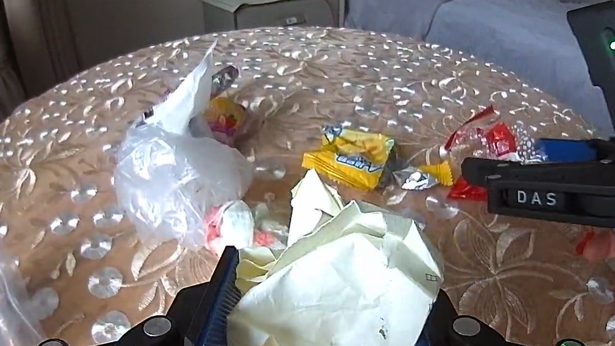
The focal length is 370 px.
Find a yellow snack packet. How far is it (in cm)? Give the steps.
Pixel: (352, 158)
Edges: (321, 144), (384, 167)
Size in the image = sqrt((384 - 321)^2 + (167 - 144)^2) = 67 px
Physical size: about 4.9 cm
Depth = focal length * physical size / size in the image = 370 * 4.9 / 67 = 27.1 cm
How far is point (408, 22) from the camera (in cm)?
115.6
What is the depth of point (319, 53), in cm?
49.9
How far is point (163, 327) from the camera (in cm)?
7.5
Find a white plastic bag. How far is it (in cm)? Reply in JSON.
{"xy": [171, 174], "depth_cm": 17.5}
